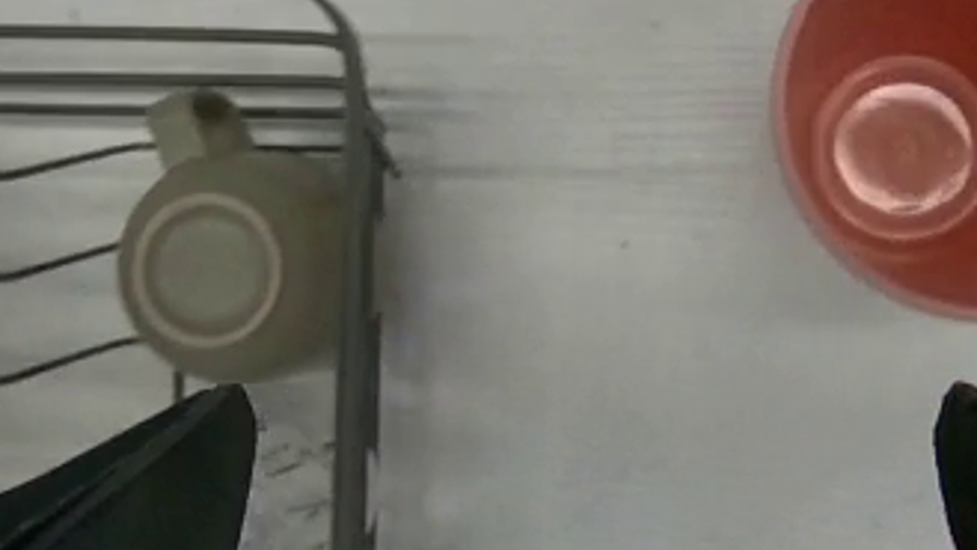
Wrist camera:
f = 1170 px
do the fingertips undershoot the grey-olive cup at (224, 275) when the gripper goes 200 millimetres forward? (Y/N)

N

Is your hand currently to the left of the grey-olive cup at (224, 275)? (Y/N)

N

